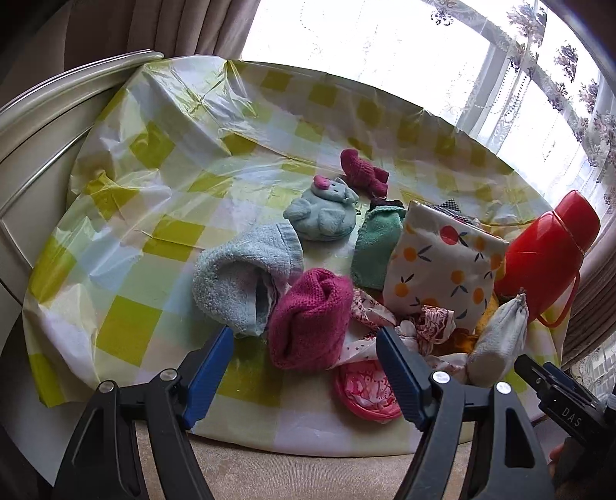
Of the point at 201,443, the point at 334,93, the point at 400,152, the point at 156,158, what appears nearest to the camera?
the point at 201,443

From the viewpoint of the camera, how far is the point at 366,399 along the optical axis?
14.8 cm

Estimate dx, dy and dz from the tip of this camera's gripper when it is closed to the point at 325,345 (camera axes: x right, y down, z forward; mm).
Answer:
(14, 15, 10)

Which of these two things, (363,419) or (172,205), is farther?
(172,205)

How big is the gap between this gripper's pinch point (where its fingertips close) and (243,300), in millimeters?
58

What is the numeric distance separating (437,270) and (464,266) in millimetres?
29

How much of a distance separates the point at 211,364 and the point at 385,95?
601 millimetres

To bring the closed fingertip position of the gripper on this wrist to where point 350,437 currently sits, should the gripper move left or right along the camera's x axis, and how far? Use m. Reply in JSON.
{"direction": "right", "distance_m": 0.036}

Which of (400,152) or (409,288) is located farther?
(400,152)

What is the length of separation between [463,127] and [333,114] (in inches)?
18.31

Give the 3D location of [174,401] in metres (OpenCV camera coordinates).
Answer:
(-0.044, 0.046, 0.062)

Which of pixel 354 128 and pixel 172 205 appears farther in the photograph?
pixel 354 128

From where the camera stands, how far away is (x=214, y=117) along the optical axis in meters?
0.323

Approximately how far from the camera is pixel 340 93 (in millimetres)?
423

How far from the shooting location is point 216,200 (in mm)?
281

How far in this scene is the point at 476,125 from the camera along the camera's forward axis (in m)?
0.492

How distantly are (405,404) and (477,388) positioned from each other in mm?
29

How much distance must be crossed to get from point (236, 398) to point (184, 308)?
0.288ft

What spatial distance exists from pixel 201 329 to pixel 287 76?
529 mm

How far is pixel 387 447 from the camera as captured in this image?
0.140m

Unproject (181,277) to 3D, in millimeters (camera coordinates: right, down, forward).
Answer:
(-114, 11, 202)

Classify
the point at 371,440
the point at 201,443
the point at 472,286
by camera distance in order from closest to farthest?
the point at 201,443 → the point at 371,440 → the point at 472,286

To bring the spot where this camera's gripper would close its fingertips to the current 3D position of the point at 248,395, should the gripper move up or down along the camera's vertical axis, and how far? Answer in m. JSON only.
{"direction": "down", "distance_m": 0.061}

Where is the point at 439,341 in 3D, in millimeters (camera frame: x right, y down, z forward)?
(112, 63, 166)

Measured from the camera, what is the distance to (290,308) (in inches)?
5.21

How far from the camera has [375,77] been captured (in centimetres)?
46.7

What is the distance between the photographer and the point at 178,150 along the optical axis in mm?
274
